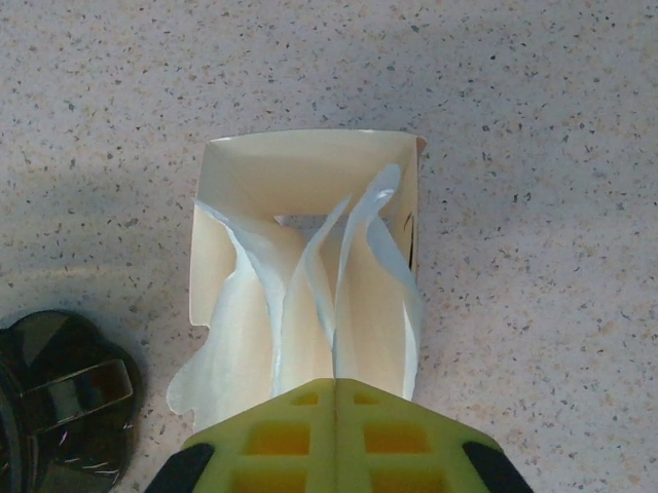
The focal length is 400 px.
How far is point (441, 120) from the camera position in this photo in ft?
0.683

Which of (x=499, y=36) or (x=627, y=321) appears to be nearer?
(x=627, y=321)

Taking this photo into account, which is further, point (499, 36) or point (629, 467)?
point (499, 36)

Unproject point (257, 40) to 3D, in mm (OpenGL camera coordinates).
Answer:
(-40, 114, -217)

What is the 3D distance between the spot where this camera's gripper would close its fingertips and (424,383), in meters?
0.112

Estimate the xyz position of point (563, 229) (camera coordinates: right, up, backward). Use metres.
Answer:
(0.116, 0.011, -0.199)

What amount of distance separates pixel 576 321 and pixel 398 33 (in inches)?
6.85

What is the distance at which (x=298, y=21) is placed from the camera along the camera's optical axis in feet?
0.714

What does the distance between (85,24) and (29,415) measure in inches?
8.18

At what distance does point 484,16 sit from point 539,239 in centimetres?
12.3

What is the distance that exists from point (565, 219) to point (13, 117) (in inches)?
11.62

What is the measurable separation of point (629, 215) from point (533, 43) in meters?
0.102

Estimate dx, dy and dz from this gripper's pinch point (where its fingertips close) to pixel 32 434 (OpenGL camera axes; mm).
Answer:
(-90, -21, -26)

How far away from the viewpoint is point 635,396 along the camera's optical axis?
189mm

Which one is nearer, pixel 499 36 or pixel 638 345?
pixel 638 345

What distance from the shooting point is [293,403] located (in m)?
0.077

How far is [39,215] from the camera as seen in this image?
8.21 inches

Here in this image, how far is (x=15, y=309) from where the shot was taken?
0.203m

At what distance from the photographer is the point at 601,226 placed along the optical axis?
0.199 metres

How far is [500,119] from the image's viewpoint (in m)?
0.207

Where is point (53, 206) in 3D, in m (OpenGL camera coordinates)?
(-0.145, 0.023, -0.209)

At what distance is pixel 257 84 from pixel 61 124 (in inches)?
4.25

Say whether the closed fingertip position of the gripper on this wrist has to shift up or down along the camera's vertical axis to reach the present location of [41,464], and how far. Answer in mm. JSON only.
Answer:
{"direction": "down", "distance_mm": 34}

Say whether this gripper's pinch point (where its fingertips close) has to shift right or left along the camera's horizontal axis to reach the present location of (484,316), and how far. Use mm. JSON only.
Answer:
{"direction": "right", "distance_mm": 74}

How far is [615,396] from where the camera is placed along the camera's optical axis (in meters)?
0.189
